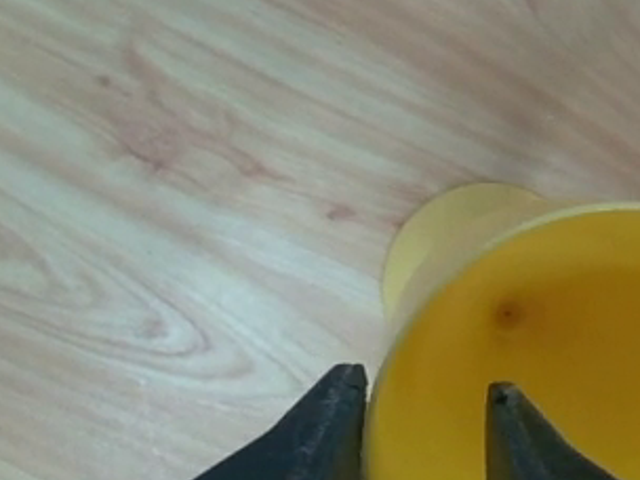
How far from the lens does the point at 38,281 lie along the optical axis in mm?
303

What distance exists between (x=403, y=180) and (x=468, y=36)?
5.4cm

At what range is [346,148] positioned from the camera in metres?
0.290

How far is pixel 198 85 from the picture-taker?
0.292 meters

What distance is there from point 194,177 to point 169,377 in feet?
0.236

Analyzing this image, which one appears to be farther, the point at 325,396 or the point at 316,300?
the point at 316,300

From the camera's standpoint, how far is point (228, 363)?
0.983 ft

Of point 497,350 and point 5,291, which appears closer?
point 497,350

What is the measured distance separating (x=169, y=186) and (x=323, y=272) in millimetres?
61

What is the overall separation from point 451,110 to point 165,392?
143mm

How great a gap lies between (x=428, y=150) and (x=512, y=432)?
0.614ft

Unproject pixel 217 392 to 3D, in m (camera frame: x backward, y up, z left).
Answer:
(-0.301, -0.055, 0.036)

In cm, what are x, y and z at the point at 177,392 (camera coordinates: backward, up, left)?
(-30.2, -5.5, 5.0)

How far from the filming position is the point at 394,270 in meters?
0.287

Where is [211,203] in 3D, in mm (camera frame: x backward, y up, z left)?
(-295, 12, 37)

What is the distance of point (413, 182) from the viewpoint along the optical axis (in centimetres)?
28.9

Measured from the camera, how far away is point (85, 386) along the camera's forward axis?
305 millimetres

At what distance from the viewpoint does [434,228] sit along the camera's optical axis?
0.282m

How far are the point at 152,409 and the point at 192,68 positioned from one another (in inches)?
4.78

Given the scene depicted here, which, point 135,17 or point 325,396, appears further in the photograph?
point 135,17

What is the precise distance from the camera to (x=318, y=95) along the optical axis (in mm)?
289

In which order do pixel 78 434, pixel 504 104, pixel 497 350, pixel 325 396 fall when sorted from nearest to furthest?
pixel 325 396 < pixel 497 350 < pixel 504 104 < pixel 78 434

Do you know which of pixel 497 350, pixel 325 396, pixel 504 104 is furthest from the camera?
pixel 504 104
